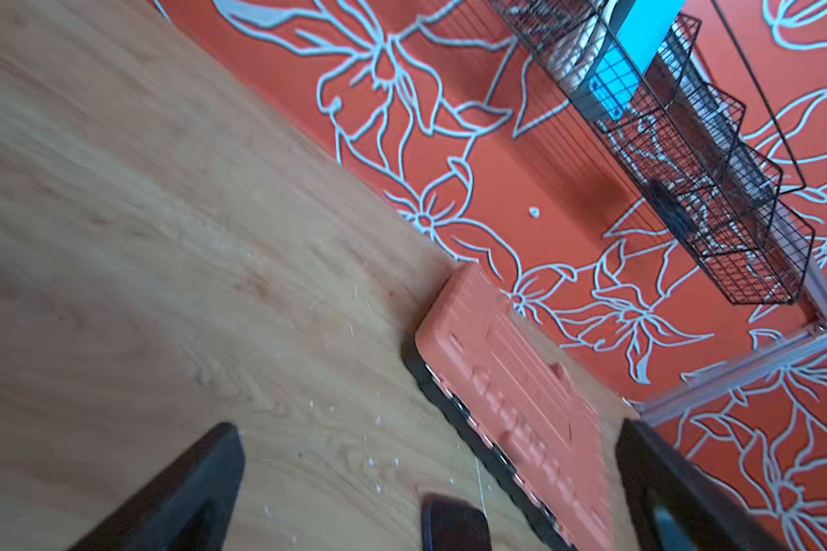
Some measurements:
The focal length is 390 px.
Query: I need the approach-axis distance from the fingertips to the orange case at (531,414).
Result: Around 20.6 centimeters
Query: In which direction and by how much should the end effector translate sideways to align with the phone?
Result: 2.4 centimeters to the right
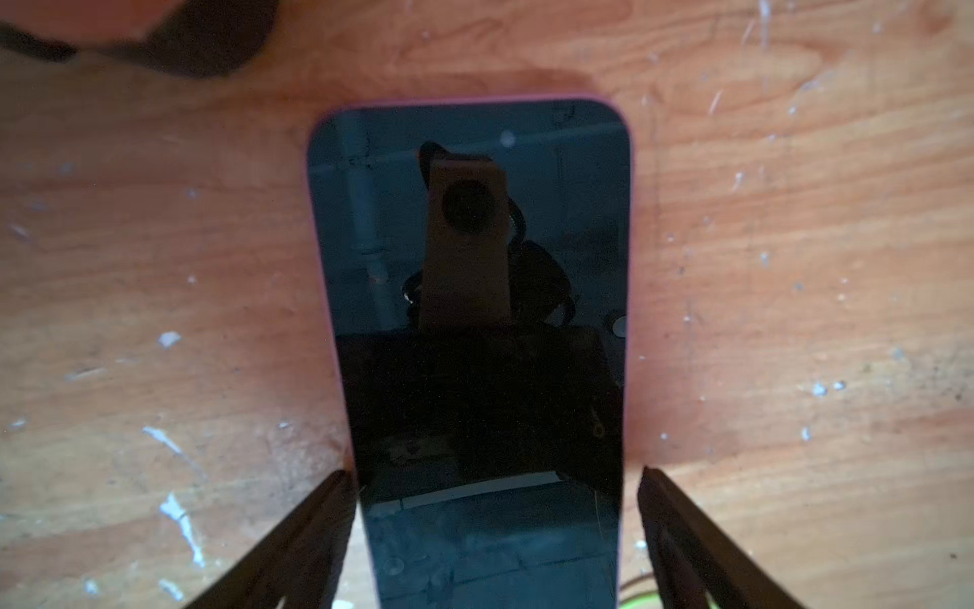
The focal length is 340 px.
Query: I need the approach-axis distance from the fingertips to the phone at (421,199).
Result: Around 1.4 centimeters
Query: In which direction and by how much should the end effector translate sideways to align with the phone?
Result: 1.6 centimeters to the left
